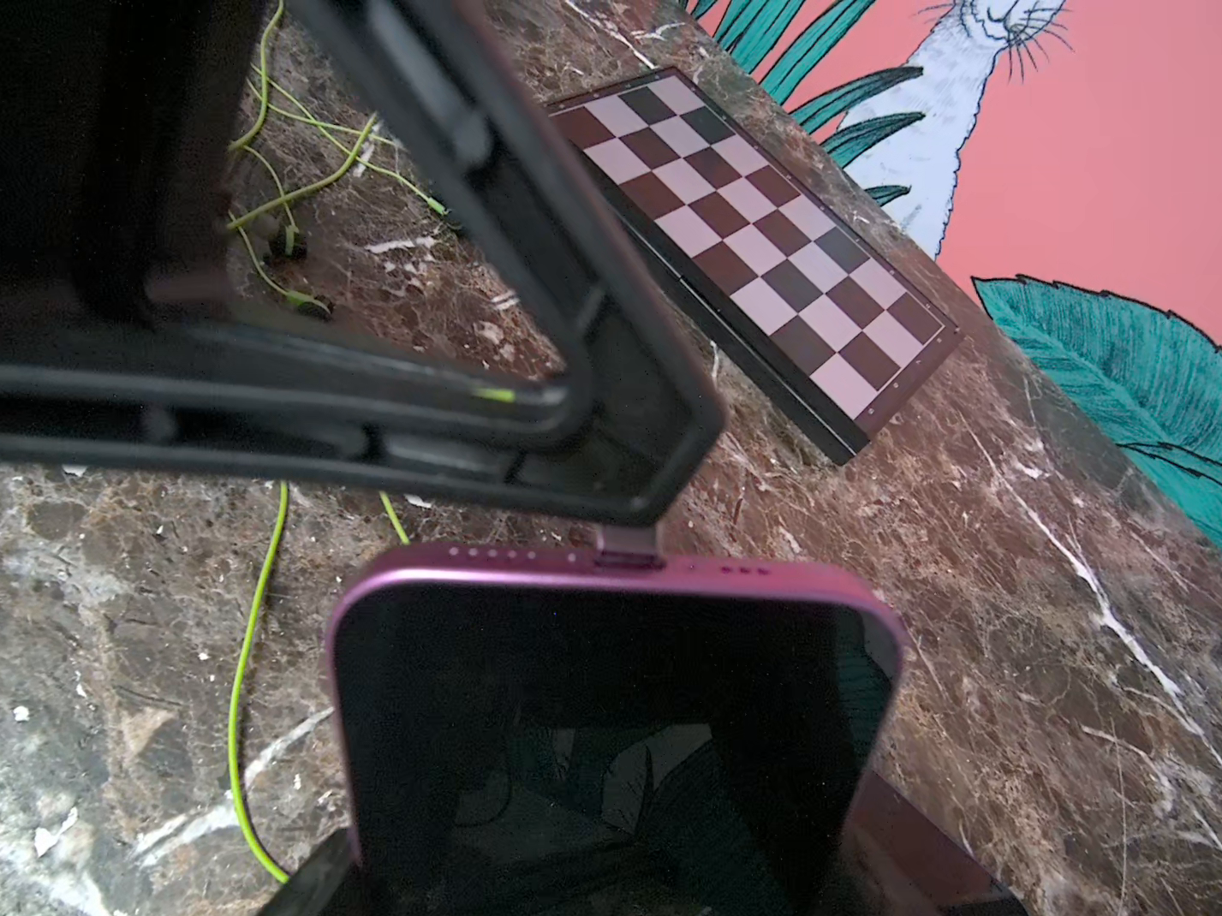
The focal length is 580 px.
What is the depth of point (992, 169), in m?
0.449
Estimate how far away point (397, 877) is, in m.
0.080
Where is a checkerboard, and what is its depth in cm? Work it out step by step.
Location: (789, 294)
Endpoints: (585, 95), (904, 402)
Size in pixels = sqrt((904 - 585)^2 + (402 - 95)^2) = 443 px
Actual size: about 27.4 cm
Distance from the camera = focal length * actual size / size in pixels = 580 * 27.4 / 443 = 35.9 cm
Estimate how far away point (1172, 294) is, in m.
0.404
